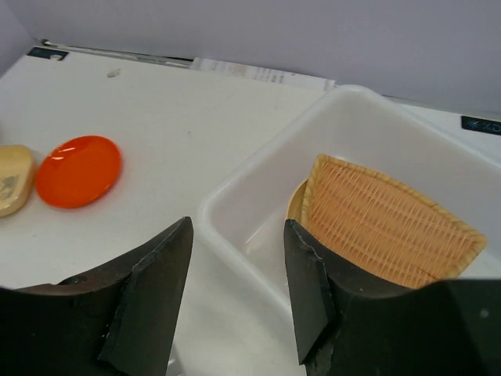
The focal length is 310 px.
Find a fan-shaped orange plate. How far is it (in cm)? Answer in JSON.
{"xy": [383, 223], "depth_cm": 40.3}
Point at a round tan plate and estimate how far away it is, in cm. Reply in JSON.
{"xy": [295, 205], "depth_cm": 40.6}
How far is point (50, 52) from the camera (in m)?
0.74
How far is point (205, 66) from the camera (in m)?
0.69
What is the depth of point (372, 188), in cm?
42.3
